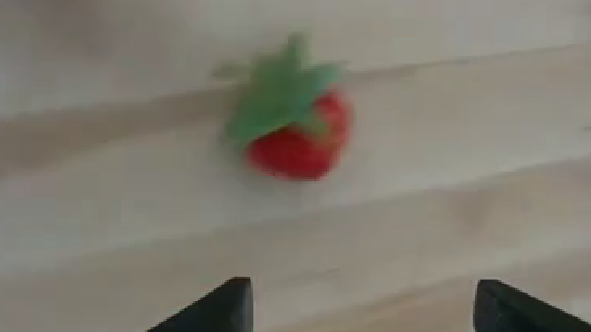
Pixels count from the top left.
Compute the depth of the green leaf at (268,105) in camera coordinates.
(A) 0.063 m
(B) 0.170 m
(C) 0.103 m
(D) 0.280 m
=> B
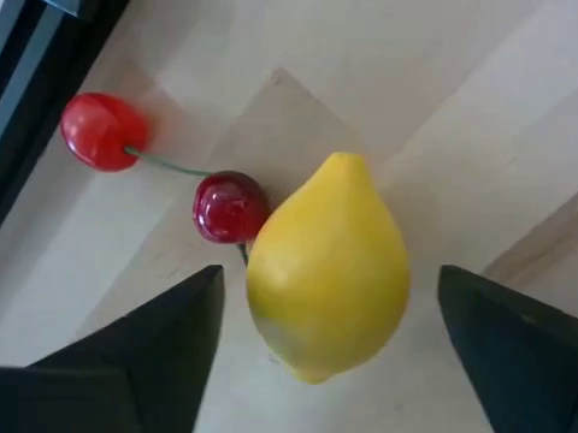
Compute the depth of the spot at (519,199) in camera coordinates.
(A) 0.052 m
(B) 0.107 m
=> B
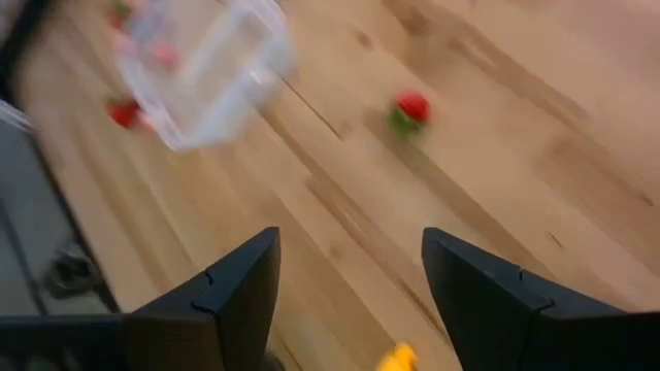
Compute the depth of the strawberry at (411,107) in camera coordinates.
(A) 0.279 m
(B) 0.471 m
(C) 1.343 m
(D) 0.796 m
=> A
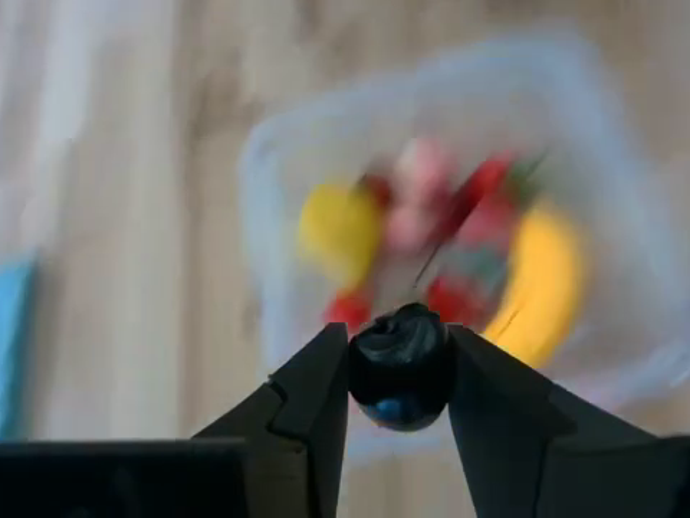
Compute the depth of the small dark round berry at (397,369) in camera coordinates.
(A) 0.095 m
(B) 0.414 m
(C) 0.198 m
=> A
